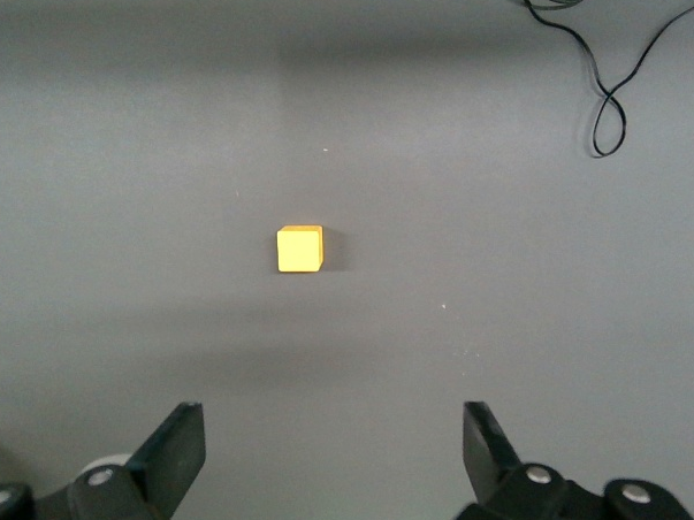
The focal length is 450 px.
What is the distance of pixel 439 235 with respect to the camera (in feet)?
1.91

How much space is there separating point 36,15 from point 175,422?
2.102ft

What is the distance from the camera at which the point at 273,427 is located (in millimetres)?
642

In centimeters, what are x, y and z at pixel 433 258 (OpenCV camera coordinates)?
(11.4, -0.2, 58.9)

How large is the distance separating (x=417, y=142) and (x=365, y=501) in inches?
20.52

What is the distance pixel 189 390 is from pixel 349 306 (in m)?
0.26

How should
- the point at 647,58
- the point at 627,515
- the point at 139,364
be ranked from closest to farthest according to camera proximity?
the point at 627,515 → the point at 647,58 → the point at 139,364

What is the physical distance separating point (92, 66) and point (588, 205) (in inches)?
25.84

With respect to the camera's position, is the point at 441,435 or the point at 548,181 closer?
the point at 548,181

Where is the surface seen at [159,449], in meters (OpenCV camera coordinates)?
(-0.051, 0.051, 0.120)

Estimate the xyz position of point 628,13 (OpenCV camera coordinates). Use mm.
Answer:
(339, -297, 526)

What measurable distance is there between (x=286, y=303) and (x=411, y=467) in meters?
0.30

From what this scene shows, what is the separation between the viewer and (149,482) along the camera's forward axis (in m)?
0.12

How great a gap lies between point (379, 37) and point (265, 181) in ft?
0.74

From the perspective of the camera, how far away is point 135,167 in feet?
1.91

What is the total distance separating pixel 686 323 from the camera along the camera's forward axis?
0.59m

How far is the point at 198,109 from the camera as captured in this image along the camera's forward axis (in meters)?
0.57

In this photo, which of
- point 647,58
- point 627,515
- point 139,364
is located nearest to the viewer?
point 627,515

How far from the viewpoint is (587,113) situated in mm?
547

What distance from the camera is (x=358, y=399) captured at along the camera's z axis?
630mm

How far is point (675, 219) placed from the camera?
1.856ft

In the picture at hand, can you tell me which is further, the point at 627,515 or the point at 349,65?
the point at 349,65

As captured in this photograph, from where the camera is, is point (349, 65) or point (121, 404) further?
point (121, 404)
